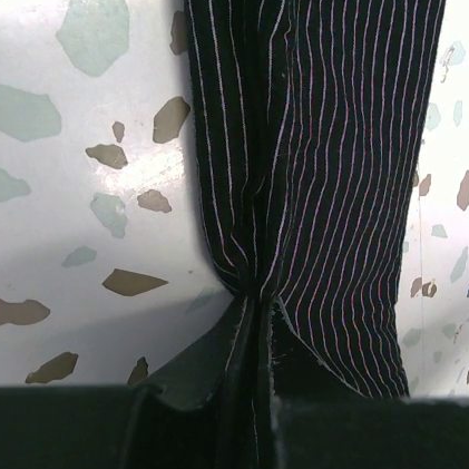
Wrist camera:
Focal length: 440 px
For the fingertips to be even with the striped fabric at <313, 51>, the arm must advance 5 cm.
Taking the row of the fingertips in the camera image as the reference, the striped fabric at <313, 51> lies above it.
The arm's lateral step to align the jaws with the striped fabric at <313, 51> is 2 cm right.
